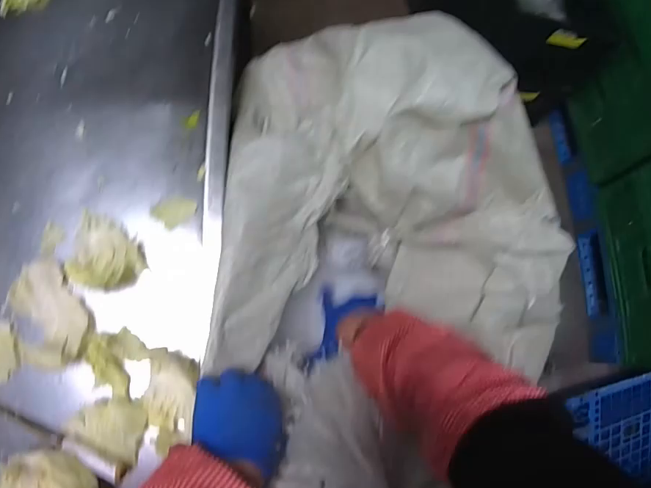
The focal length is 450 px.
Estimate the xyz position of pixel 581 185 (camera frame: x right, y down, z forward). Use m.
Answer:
(0.821, -0.181, 1.262)

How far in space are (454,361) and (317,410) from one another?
0.143m

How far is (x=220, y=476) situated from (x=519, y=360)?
1.200ft

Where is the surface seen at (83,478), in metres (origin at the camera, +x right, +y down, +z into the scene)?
(-0.243, 0.243, 0.366)

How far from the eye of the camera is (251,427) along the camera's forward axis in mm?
368

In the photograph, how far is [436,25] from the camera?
0.494 m

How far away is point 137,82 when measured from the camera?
1.705 feet

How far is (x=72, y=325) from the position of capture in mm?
444

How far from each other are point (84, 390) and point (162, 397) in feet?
0.330

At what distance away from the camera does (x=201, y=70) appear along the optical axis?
0.528 meters

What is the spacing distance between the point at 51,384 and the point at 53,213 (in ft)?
0.670

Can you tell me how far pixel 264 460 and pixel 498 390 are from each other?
0.205m

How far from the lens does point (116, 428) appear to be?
407 mm

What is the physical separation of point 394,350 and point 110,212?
1.155 ft

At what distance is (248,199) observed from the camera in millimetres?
454

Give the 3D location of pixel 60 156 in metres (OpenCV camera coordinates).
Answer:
(-0.331, -0.109, 0.486)

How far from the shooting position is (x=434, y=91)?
0.446m

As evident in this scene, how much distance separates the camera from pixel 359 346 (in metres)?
0.477
